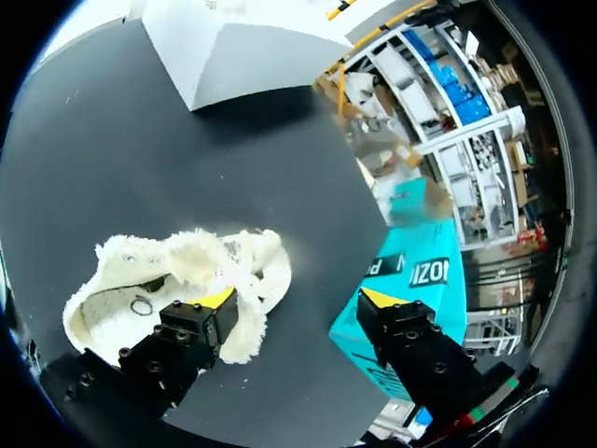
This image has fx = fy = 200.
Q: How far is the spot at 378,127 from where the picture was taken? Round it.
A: 1.44 meters
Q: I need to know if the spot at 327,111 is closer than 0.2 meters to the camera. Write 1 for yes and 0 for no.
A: 0
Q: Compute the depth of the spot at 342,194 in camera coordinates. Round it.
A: 0.35 meters
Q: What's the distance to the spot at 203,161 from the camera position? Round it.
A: 0.22 meters
